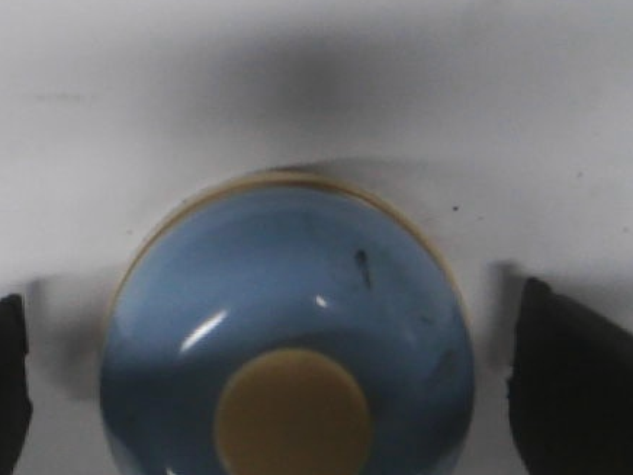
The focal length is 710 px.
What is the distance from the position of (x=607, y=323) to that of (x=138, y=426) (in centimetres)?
6.4

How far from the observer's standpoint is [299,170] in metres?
0.136

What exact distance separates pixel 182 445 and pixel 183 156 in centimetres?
5.6

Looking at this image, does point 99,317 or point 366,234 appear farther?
point 99,317

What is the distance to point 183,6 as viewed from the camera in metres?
0.132

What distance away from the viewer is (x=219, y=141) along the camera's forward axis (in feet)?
0.443

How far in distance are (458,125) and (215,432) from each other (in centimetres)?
7.4

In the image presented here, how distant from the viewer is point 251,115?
5.32 inches

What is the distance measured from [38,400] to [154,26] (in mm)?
75

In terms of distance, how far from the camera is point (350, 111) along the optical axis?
0.448 feet

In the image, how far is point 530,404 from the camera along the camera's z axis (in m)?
0.107

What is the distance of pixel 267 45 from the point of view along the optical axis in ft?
0.440

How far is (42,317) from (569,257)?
102mm

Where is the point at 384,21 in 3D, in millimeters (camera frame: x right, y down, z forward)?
(13, -42, 135)

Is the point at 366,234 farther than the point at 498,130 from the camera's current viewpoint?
No

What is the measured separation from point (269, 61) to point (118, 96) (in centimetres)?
3.0

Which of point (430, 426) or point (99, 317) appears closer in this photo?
point (430, 426)

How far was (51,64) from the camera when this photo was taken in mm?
132

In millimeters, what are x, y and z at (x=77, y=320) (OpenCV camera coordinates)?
(-46, 16, 136)

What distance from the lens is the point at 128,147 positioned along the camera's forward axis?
5.27 inches

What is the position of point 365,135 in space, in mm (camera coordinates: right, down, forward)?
(9, -20, 137)
